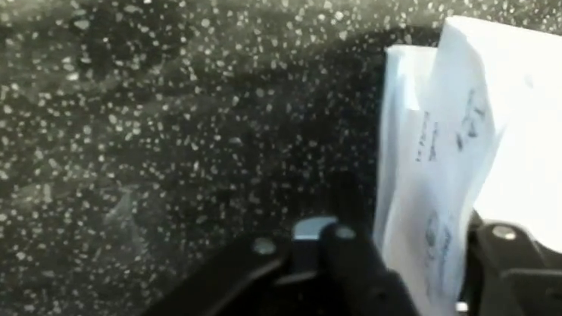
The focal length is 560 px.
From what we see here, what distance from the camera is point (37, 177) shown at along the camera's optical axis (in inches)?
6.76

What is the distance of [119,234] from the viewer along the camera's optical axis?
7.21 inches

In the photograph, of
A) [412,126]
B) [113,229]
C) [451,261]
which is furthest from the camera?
[113,229]

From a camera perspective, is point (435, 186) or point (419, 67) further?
point (419, 67)

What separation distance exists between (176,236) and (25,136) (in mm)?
57

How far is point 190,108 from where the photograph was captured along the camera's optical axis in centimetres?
17.7

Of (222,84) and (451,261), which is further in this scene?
(222,84)

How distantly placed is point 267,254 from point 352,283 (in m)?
0.023

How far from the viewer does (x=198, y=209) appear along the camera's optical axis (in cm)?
18.7

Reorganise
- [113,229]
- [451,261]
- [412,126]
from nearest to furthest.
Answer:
[451,261] → [412,126] → [113,229]

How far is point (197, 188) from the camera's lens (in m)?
0.185

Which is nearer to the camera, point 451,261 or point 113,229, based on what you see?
point 451,261

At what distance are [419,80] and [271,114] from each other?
0.161 feet

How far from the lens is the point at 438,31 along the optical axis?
190 mm

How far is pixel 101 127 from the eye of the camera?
172 mm

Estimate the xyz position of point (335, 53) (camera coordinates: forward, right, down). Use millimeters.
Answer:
(183, 18, -35)

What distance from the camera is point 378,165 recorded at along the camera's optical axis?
19.8cm

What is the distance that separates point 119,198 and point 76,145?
21mm

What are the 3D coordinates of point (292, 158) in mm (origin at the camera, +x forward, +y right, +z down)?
(190, 4, 0)

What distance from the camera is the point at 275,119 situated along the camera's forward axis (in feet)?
0.606

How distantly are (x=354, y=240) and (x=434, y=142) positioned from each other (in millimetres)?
43

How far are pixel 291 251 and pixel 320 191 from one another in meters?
0.072

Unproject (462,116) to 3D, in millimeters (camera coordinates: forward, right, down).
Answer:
(140, 46, -11)
